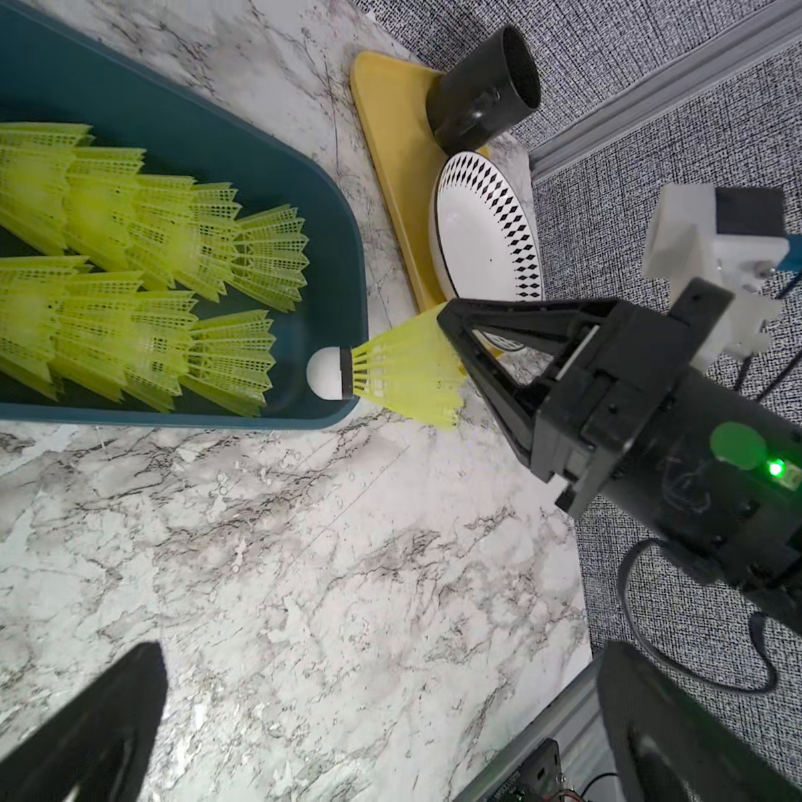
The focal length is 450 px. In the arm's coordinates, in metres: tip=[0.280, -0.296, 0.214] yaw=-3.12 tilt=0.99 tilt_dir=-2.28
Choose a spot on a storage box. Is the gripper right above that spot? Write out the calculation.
Storage box: pixel (33, 63)
Spot straight below the gripper: (100, 571)
Error right in the image ≈ -0.060 m
Error up in the image ≈ 0.215 m
Image right, in the arm's axes = (cos(yaw), sin(yaw)) = (cos(-3.12), sin(-3.12)) = (-1.000, -0.022)
Image up, in the arm's axes = (-sin(yaw), cos(yaw)) = (0.022, -1.000)
Move = error right × image right + error up × image up = -0.060 × (-1.000, -0.022) + 0.215 × (0.022, -1.000) = (0.065, -0.214) m
New position = tip + move = (0.280, -0.296) + (0.065, -0.214) = (0.345, -0.510) m
Length of the move = √(0.065² + (-0.214)²) = 0.224 m
Lined up (within 0.02 m)? 0.224 ≥ 0.02, so no
